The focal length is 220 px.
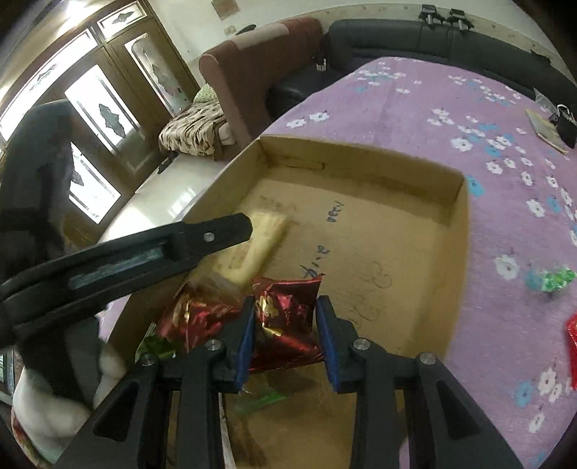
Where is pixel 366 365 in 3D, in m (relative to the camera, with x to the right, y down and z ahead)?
(0.027, 0.042, 0.065)

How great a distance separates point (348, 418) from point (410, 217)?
0.495ft

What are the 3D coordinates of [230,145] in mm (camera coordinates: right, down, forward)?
(-392, -687, 1394)

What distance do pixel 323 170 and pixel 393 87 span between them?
260 mm

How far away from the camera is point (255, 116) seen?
1.139m

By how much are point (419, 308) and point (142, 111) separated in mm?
3163

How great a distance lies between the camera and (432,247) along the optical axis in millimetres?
138

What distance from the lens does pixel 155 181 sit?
86.36 inches

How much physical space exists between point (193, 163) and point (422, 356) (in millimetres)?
2366

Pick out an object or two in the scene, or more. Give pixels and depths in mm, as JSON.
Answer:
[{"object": "shallow cardboard box", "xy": [465, 231], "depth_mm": 105}, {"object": "dark red foil snack", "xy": [286, 319], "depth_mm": 107}, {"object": "yellow biscuit pack", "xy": [252, 248], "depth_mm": 169}]

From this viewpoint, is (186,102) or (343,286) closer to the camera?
(343,286)

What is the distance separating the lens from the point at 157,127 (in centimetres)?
222.8

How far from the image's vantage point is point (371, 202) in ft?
0.567

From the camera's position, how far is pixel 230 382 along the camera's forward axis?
0.207 ft

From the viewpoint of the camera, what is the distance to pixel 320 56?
1081mm

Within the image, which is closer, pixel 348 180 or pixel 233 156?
pixel 348 180

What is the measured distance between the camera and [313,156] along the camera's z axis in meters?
0.198
